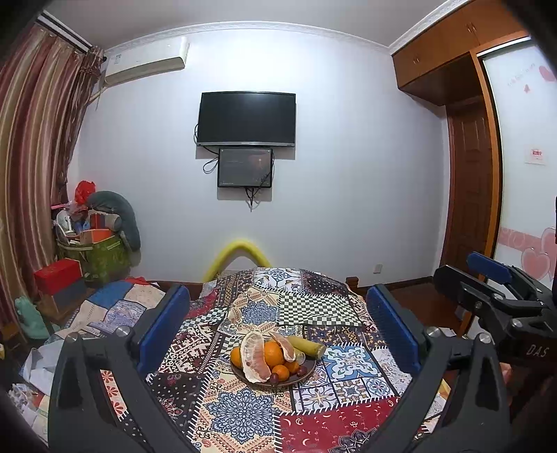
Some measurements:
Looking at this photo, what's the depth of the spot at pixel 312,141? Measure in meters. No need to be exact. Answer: 1.6 m.
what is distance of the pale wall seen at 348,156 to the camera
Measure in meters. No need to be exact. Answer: 1.6 m.
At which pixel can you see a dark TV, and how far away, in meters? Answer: 246,118, 1.4 m
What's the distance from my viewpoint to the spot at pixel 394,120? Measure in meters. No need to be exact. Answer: 1.6 m.
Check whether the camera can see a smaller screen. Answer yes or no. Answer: Yes.
